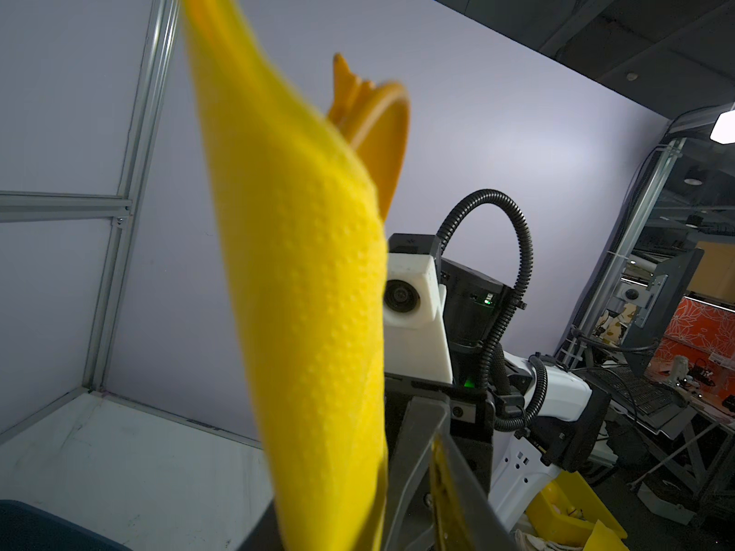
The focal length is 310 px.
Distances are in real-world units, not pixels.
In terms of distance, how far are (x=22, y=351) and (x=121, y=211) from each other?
276 millimetres

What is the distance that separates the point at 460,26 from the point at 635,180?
19.03 inches

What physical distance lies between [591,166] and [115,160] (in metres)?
0.967

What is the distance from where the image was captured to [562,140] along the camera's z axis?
626 mm

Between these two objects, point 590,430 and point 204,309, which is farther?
point 204,309

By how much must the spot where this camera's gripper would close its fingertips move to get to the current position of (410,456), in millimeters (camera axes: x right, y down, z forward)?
(16, 26, 44)

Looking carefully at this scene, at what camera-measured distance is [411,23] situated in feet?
1.929

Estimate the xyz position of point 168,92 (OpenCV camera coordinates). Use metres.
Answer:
(-0.394, -0.342, 0.632)

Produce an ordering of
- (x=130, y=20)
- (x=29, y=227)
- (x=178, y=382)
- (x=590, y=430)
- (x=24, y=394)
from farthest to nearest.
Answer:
(x=178, y=382) > (x=24, y=394) > (x=130, y=20) > (x=29, y=227) > (x=590, y=430)

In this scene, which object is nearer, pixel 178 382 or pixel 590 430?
pixel 590 430

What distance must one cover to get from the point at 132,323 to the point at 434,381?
78.8 cm

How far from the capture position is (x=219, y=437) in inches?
27.65

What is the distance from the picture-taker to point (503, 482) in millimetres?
444

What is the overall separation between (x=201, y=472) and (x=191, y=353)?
9.34 inches

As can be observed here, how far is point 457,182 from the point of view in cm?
64.6

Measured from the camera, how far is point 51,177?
51.5cm

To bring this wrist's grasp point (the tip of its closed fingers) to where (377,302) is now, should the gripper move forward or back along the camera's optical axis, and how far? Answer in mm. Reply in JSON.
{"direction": "back", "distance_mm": 35}

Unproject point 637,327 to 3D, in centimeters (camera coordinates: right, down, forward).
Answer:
(58.0, 10.4, 63.3)

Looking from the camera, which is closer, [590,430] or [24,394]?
[590,430]

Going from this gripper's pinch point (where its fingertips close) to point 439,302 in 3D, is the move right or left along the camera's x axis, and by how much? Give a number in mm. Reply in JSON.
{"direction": "right", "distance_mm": 33}

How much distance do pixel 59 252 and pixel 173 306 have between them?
210 millimetres

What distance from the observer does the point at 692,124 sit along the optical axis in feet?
1.827

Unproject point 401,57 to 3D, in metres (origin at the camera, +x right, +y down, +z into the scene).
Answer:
(0.068, -0.401, 0.600)

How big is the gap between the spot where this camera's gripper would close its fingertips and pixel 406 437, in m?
0.058

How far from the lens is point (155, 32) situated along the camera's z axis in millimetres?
594

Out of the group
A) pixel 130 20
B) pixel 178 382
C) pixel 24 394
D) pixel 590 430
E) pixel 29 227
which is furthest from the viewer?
pixel 178 382

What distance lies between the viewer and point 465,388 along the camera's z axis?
0.182 m
